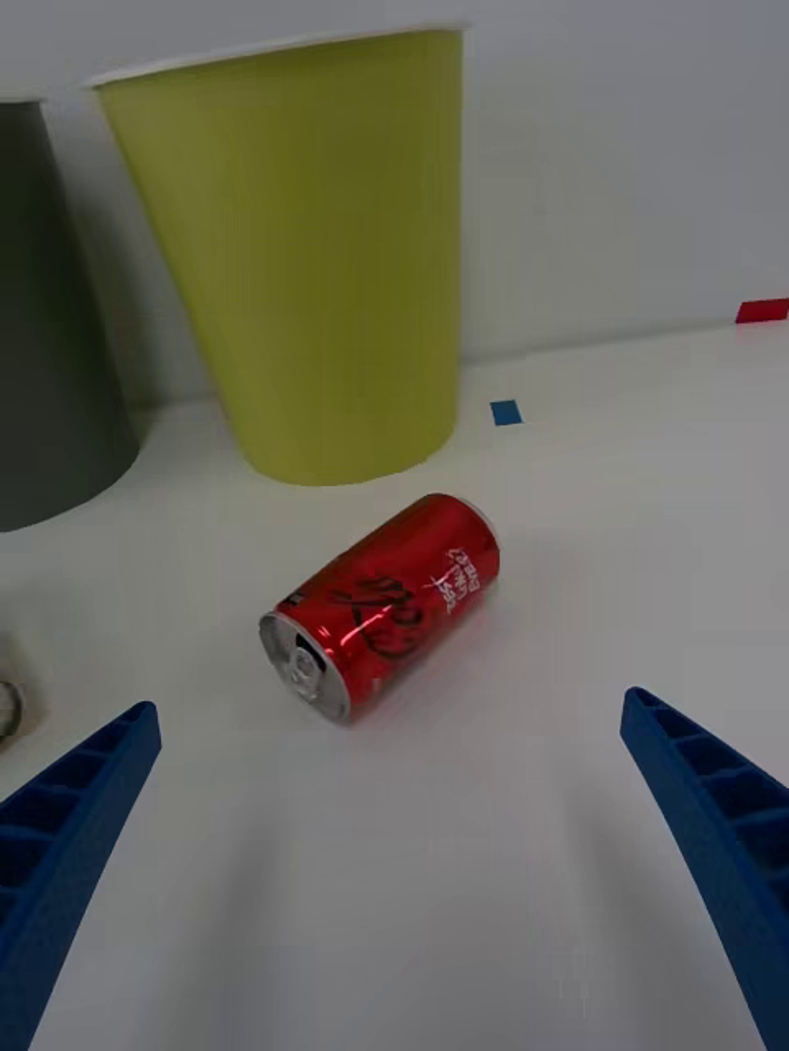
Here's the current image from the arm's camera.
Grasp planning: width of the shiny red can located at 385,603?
57 millimeters
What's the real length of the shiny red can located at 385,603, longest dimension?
112 millimeters
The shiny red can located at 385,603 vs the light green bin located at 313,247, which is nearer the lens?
the shiny red can
